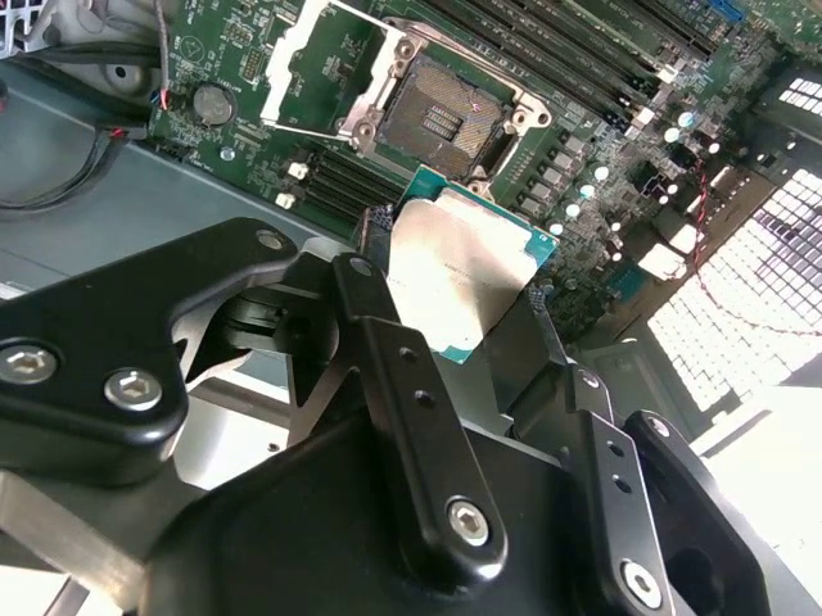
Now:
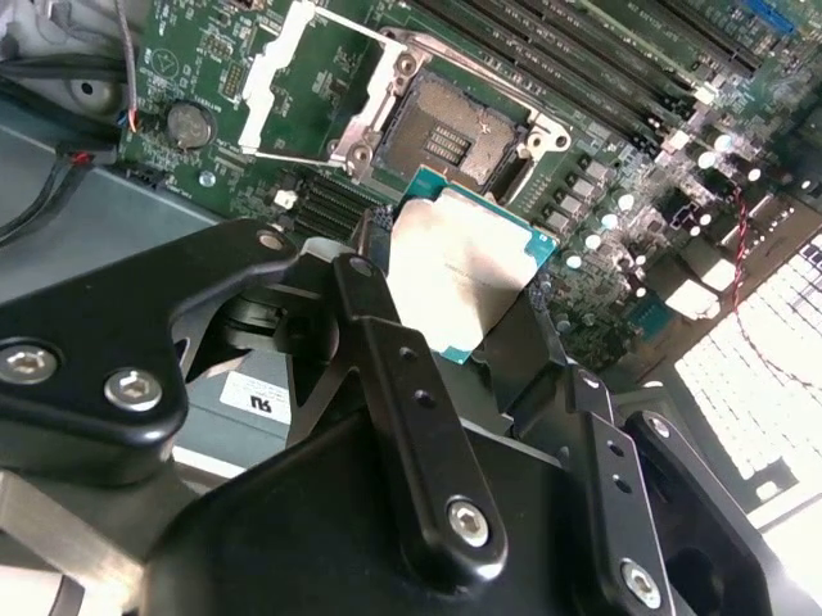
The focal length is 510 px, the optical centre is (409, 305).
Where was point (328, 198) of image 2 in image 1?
[335, 170]
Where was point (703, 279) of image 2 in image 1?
[671, 243]
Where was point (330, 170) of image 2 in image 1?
[338, 144]
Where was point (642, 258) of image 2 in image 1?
[617, 225]
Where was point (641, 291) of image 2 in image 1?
[617, 256]
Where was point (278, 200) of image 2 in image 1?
[291, 171]
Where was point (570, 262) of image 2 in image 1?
[553, 229]
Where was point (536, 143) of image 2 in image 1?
[520, 119]
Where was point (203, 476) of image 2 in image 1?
[235, 391]
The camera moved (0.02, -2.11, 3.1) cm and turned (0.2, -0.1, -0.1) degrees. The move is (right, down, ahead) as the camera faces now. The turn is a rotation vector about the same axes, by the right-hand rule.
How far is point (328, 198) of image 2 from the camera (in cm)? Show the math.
In image 1: (335, 170)
Lens distortion: small
Corrected for the turn = (335, 170) rotated by (-0.2, 0.1, 0.1) degrees = (336, 172)
Shift in y = 172 - 198 = -26 px
Pixels from centre = 172 - 305 = -133 px
Depth = (focal length * move down - pixels from centre * move ahead) / shift = (510 * (-2.11) - (-133) * 3.1) / (-26) = (-1076.1 - (-412.3)) / (-26) = -663.8 / (-26) = 25.5 cm
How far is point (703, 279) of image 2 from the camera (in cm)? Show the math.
In image 1: (671, 243)
Lens distortion: small
Corrected for the turn = (671, 243) rotated by (-0.2, 0.1, 0.1) degrees = (672, 245)
Shift in y = 245 - 279 = -34 px
Pixels from centre = 245 - 305 = -60 px
Depth = (focal length * move down - pixels from centre * move ahead) / shift = (510 * (-2.11) - (-60) * 3.1) / (-34) = (-1076.1 - (-186)) / (-34) = -890.1 / (-34) = 26.2 cm
